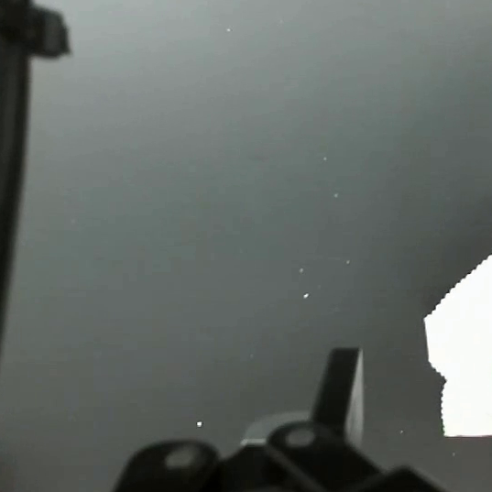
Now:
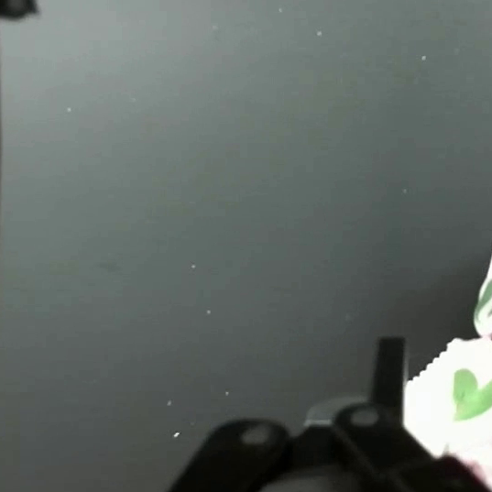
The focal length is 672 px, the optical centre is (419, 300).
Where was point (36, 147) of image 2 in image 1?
[200, 59]
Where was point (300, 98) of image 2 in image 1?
[417, 19]
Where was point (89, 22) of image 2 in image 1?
out of view
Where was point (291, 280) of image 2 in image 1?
[403, 169]
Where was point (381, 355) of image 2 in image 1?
on the gripper
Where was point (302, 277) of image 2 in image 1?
[412, 166]
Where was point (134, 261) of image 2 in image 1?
[276, 154]
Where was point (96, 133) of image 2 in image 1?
[249, 48]
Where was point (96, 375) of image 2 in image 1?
[242, 247]
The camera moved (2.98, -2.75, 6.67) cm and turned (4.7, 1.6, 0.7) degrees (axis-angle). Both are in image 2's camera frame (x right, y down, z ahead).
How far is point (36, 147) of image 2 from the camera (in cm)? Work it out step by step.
Match in image 1: (200, 59)
Lens distortion: small
Without the rotation = (200, 59) rotated by (-4.7, -1.6, -0.7) degrees = (182, 120)
Parallax in x = 182 - 36 = 146 px
Pixels from centre = 182 - 419 = -237 px
Depth = (focal length * move right - pixels from centre * move ahead) / parallax = (672 * 2.98 - (-237) * 6.67) / 146 = (2002.56 - (-1580.79)) / 146 = 3583.35 / 146 = 24.5 cm
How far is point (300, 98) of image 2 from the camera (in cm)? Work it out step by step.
Match in image 1: (417, 19)
Lens distortion: small
Without the rotation = (417, 19) rotated by (-4.7, -1.6, -0.7) degrees = (396, 82)
Parallax in x = 396 - 300 = 96 px
Pixels from centre = 396 - 419 = -23 px
Depth = (focal length * move right - pixels from centre * move ahead) / parallax = (672 * 2.98 - (-23) * 6.67) / 96 = (2002.56 - (-153.41)) / 96 = 2155.97 / 96 = 22.5 cm
